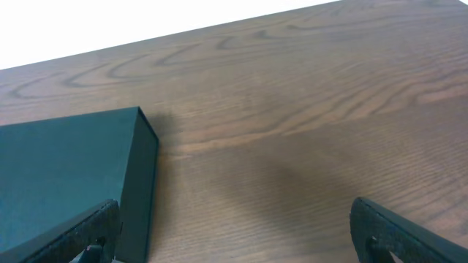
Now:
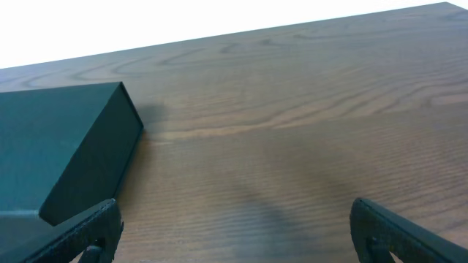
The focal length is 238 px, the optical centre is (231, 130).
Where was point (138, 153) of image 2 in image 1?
[161, 168]
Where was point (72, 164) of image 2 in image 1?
[122, 204]
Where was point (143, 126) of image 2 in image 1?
[158, 139]
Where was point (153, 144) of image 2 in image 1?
[173, 158]
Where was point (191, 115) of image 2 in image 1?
[202, 124]
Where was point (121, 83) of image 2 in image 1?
[139, 109]
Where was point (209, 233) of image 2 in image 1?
[243, 241]
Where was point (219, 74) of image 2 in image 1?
[220, 75]
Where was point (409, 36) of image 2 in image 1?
[396, 25]
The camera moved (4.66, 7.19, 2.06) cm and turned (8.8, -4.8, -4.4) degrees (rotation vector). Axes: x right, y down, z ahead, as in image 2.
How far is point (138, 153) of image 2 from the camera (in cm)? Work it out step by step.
In image 1: (161, 168)
Lens distortion: small
Without the rotation = (161, 168) rotated by (-8.8, 4.8, 4.4) degrees = (176, 201)
Parallax in y = 201 - 153 = 48 px
Pixels from centre = 201 - 130 = 71 px
Depth = (focal length · move down - pixels from centre · move ahead) / parallax = (238 · 7.19 - 71 · 2.06) / 48 = (1711.22 - 146.26) / 48 = 1564.96 / 48 = 32.6 cm
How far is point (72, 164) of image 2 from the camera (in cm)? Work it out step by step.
In image 1: (122, 204)
Lens distortion: small
Without the rotation = (122, 204) rotated by (-8.8, 4.8, 4.4) degrees = (133, 235)
Parallax in y = 235 - 164 = 71 px
Pixels from centre = 235 - 130 = 105 px
Depth = (focal length · move down - pixels from centre · move ahead) / parallax = (238 · 7.19 - 105 · 2.06) / 71 = (1711.22 - 216.3) / 71 = 1494.92 / 71 = 21.1 cm
